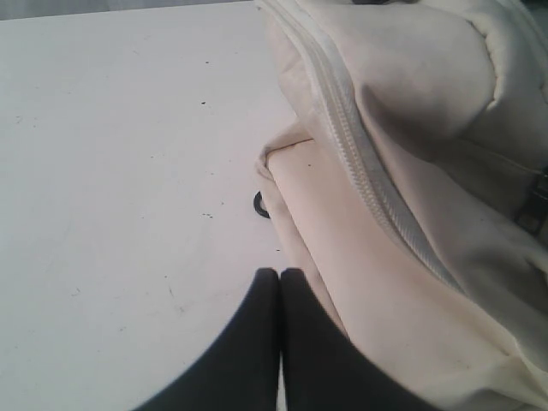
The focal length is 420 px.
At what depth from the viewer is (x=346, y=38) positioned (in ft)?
0.505

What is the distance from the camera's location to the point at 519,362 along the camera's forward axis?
0.577ft

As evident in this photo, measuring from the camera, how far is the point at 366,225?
0.303 metres

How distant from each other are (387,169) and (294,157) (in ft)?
0.672

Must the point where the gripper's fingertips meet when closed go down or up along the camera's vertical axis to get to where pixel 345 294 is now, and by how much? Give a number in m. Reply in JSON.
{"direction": "down", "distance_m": 0.035}

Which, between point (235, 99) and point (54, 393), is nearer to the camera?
point (54, 393)

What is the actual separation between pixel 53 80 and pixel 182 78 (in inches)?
6.01

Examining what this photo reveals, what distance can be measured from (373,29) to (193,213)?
0.684 feet

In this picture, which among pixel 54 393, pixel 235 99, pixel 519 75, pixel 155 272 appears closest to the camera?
pixel 519 75

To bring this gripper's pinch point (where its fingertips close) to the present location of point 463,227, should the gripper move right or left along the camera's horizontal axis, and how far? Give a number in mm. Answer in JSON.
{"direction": "right", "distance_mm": 62}

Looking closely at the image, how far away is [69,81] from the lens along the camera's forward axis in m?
0.483

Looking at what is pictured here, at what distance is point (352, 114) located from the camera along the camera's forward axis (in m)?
0.136

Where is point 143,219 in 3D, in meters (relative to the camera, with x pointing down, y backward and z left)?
(0.025, -0.319, 0.097)

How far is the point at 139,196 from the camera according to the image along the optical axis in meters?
0.338

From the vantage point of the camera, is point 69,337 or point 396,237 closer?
point 396,237

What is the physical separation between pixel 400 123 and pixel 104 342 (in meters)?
0.209

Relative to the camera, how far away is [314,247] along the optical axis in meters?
0.291

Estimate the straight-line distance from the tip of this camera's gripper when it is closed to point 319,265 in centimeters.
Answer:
16.4

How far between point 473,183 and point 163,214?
0.752ft

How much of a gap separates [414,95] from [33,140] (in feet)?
1.256

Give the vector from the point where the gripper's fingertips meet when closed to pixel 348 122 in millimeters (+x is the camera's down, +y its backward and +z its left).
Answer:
(-52, -15, -23)

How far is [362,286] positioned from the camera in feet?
0.875

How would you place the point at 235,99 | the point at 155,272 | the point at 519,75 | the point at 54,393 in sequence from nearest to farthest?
the point at 519,75 < the point at 54,393 < the point at 155,272 < the point at 235,99

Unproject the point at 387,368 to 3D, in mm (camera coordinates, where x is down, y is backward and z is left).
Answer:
(96, -225, -61)

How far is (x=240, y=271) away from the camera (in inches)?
11.02

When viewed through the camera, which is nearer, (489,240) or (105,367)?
(489,240)

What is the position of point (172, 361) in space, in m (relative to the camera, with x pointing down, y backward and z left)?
(0.098, -0.236, 0.055)
